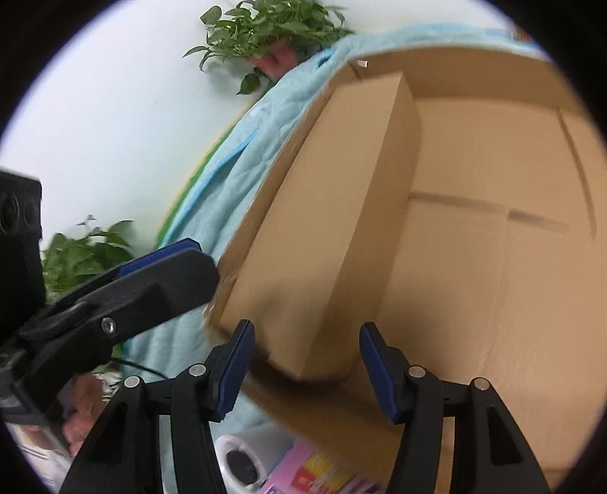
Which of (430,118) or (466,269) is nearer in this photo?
(466,269)

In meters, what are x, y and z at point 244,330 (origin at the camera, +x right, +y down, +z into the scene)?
(-0.029, 0.033, 0.100)

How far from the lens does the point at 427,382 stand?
0.214ft

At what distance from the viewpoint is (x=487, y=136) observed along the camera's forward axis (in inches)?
6.62

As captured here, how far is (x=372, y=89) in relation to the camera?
190 mm

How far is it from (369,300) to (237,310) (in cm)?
9.9

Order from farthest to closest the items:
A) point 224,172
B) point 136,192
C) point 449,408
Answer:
point 136,192 → point 224,172 → point 449,408

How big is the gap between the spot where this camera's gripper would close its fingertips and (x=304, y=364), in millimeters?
28

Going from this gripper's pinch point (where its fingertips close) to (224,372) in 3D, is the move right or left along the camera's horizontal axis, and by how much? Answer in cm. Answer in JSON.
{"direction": "left", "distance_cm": 3.1}

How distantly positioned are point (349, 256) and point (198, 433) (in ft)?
0.402

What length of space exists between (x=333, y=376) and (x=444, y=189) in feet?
0.607

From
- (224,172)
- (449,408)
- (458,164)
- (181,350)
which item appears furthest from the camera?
(224,172)

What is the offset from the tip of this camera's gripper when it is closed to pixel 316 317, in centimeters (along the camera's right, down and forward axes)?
(0.4, -0.2, 0.3)

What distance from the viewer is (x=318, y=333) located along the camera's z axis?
0.432 ft

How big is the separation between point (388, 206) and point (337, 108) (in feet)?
0.410

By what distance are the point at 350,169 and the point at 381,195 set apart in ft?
0.099

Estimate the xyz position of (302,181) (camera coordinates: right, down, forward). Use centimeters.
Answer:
(-0.4, -6.2, 18.4)

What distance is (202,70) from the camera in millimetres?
514

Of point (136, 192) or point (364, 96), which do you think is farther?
point (136, 192)

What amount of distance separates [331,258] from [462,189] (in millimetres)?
145

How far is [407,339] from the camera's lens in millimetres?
151

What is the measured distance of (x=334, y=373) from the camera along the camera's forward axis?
152 millimetres

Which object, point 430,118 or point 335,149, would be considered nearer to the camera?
point 335,149

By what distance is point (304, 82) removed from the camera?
411 mm

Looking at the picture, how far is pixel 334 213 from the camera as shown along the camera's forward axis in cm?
15.5

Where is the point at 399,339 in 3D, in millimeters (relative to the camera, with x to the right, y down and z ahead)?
(67, 60, 155)

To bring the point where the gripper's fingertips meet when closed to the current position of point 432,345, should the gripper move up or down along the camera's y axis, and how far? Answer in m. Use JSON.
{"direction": "down", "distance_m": 0.028}
